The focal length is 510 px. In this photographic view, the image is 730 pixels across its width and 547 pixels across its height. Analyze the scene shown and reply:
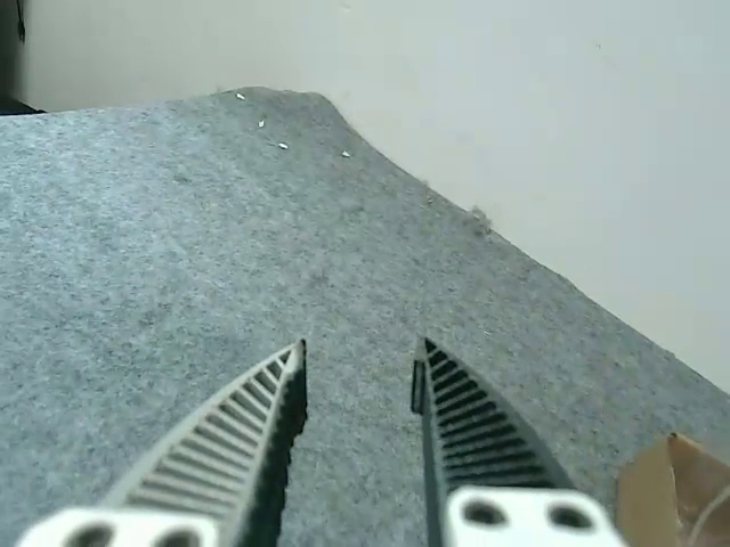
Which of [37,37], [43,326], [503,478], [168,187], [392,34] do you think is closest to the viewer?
[503,478]

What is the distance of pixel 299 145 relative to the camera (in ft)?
1.391

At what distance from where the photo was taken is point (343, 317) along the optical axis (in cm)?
30.7

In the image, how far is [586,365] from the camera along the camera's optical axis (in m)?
0.359

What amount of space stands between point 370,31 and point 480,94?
12.4 centimetres

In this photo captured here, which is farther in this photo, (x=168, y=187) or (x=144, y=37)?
(x=144, y=37)

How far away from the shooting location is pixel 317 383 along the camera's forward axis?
270mm

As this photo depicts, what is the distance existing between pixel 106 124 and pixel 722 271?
48.3 centimetres

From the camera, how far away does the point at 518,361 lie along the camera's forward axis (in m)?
0.340

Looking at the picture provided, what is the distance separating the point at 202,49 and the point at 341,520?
543 mm

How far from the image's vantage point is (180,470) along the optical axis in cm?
8.7

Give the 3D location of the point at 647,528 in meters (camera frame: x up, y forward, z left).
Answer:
(-0.125, 0.258, -0.142)

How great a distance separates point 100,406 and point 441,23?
16.19 inches

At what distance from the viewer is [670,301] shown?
449 mm

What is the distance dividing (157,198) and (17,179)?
0.246ft

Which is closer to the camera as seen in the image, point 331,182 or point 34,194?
point 34,194

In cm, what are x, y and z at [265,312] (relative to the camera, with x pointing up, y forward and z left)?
(-2.0, 29.0, 5.6)

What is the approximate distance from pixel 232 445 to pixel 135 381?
16.6 cm

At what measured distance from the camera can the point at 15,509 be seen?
187 millimetres

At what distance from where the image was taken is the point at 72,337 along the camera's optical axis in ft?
0.792

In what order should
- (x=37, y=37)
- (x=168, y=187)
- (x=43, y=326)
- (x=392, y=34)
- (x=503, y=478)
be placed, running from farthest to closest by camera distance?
1. (x=37, y=37)
2. (x=392, y=34)
3. (x=168, y=187)
4. (x=43, y=326)
5. (x=503, y=478)

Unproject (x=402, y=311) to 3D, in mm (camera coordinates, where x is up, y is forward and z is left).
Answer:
(-21, 325, -24)
